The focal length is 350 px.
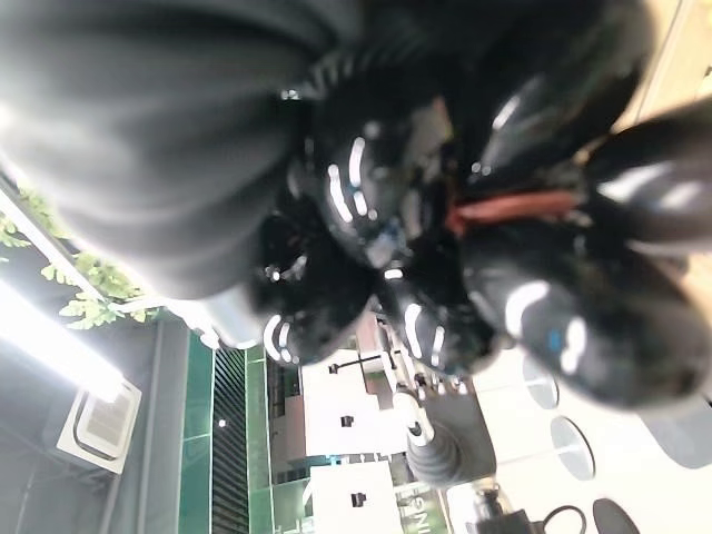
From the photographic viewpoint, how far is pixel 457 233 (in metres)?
0.072

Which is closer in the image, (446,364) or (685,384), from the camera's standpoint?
(685,384)

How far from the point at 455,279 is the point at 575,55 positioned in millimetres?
41

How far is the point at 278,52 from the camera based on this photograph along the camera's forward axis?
0.171 ft

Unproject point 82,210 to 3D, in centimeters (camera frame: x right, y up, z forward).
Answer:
(-4.3, 1.3, 5.9)

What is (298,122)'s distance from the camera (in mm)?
63

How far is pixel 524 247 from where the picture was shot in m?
0.060

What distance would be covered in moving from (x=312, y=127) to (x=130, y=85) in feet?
0.095

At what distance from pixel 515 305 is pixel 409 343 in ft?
0.086

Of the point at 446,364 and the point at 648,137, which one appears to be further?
the point at 446,364

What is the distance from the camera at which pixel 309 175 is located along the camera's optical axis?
0.068m

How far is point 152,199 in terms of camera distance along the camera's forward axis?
0.058 m

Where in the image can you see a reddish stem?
[512, 207]

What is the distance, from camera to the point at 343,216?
66 millimetres

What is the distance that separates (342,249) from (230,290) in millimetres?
28

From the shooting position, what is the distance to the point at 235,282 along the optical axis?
8.0 centimetres

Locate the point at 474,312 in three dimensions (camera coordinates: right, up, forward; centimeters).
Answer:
(2.7, -0.5, 7.2)

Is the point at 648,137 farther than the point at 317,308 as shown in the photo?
No
